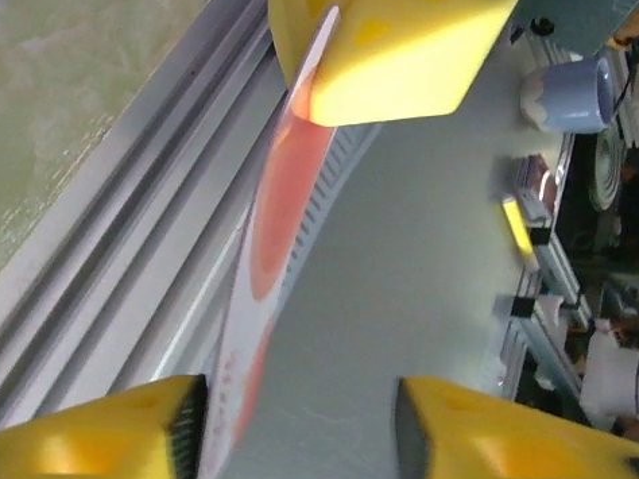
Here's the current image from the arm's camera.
Calculate the gripper-frame translation, excluding approach, that aligns the gripper with the red-blot card at x=299, y=145. (in centimeters) Answer in JSON. Count right and down as positive. Answer: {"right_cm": -0.1, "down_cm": -3.3}
If the hand keeps moving straight where it points, how far until the fingertips are level with the red-blot card at x=299, y=145? (in centimeters) Answer in JSON. Answer: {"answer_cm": 2.4}
